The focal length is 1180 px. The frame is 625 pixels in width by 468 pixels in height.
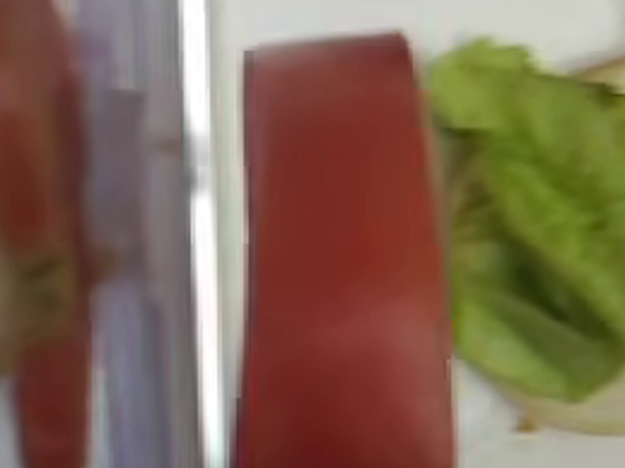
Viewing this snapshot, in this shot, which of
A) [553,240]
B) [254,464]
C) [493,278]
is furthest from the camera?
[493,278]

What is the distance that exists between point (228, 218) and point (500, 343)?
0.214ft

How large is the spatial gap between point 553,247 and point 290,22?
2.87 inches

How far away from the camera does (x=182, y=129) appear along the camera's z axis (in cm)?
25.0

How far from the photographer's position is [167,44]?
247mm

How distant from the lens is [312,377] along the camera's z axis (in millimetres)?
84

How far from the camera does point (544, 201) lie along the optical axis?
231 mm

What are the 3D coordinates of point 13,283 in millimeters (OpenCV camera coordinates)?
(-48, 8, 191)

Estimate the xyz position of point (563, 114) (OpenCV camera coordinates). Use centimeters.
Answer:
(5.2, -2.5, 24.7)

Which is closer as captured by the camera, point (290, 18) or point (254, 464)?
point (254, 464)

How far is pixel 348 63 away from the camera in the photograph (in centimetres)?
10.1

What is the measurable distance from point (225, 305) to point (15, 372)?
0.073 metres

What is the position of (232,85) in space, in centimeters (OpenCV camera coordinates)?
(-1.7, -3.1, 25.2)

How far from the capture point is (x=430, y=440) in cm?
8.5

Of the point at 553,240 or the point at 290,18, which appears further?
the point at 290,18

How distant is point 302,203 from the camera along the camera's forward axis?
90 mm

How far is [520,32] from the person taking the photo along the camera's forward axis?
10.42 inches

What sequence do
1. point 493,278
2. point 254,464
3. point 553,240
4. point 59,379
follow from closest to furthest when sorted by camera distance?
point 254,464 < point 59,379 < point 553,240 < point 493,278

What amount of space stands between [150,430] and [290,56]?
17.3 centimetres

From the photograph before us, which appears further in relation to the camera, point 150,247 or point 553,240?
point 150,247

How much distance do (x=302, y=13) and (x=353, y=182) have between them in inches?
6.54

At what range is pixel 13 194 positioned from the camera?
0.594 ft
